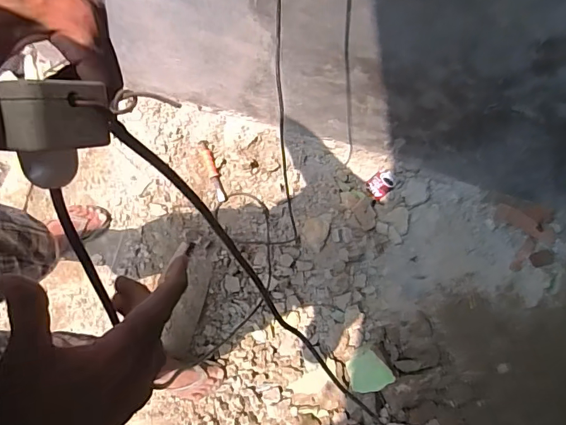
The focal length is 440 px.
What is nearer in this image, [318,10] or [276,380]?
[318,10]

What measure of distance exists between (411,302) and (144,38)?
1.037 m

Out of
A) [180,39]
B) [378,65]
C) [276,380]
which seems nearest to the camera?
[378,65]

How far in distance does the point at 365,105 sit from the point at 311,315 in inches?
25.33

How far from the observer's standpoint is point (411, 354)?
1311 millimetres

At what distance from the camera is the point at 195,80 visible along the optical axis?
4.032 feet

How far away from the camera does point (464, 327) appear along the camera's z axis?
1.317 meters

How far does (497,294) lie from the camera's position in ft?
4.337

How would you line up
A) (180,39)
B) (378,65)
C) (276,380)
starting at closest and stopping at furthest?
(378,65), (180,39), (276,380)

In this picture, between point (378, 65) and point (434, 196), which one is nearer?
point (378, 65)

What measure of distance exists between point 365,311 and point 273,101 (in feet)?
2.228

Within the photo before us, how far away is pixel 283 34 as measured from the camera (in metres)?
0.928

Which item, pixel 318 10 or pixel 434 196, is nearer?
pixel 318 10

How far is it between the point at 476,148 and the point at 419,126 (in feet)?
0.537

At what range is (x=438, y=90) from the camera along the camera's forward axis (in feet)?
3.166

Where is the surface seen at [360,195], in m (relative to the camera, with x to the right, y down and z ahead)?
(0.245, -0.054, 1.393)

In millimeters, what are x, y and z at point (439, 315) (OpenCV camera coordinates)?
(472, 312, 1321)

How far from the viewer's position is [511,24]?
733 millimetres

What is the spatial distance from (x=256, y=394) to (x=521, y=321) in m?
0.815

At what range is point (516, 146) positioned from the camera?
3.513ft

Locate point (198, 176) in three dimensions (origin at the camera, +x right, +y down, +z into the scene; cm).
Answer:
(-26.3, -11.3, 138.6)

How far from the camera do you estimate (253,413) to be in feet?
4.191

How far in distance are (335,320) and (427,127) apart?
0.629 metres
